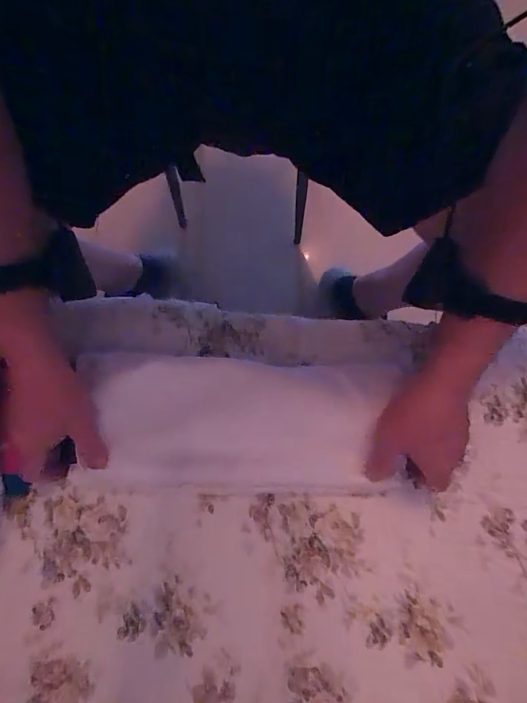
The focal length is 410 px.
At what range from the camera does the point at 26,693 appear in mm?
452

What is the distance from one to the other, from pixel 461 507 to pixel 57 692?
0.508 m

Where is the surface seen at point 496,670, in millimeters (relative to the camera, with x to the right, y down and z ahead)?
(262, 358, 455)

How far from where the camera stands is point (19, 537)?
0.480 metres

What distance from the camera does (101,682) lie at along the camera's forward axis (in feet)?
1.477

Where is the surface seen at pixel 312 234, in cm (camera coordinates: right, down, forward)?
(10.7, -25.3, 87.8)

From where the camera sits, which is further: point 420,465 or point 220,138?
point 220,138

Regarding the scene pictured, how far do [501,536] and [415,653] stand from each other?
0.542 feet

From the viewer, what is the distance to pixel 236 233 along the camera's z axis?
88.8cm

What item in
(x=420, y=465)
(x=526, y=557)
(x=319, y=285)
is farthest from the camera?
(x=319, y=285)

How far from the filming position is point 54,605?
1.535 feet

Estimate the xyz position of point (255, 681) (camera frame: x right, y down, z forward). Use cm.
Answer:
(-0.9, 37.5, 46.1)

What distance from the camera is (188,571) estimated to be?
47.8 cm

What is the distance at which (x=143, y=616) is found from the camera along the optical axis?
18.32 inches

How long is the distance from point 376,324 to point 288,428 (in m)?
0.182

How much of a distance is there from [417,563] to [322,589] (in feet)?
0.381

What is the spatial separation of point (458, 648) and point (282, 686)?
204 mm

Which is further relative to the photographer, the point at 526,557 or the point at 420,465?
the point at 526,557

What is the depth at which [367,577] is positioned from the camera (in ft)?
1.560

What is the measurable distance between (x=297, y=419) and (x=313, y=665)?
0.278m

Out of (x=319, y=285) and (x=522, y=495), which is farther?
(x=319, y=285)

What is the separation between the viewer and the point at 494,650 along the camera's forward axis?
1.503 feet

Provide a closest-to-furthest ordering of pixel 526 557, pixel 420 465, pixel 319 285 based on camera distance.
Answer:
pixel 420 465 → pixel 526 557 → pixel 319 285
